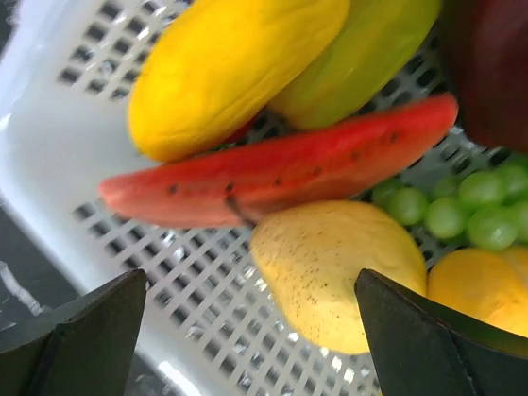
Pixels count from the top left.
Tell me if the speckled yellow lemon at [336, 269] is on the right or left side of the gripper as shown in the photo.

Right

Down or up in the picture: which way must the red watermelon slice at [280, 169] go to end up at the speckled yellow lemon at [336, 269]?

Down

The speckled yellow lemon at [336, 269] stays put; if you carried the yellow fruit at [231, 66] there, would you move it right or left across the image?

Right

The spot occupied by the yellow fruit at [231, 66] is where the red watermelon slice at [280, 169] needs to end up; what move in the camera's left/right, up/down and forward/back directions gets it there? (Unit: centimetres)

1.9cm to the left, 3.2cm up, 2.8cm back

